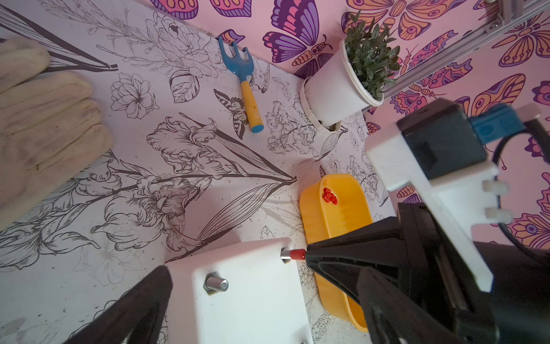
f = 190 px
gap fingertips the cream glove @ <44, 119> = 10 inches.
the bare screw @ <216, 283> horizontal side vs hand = Left.
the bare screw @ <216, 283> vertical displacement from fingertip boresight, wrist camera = Down by 2 inches.
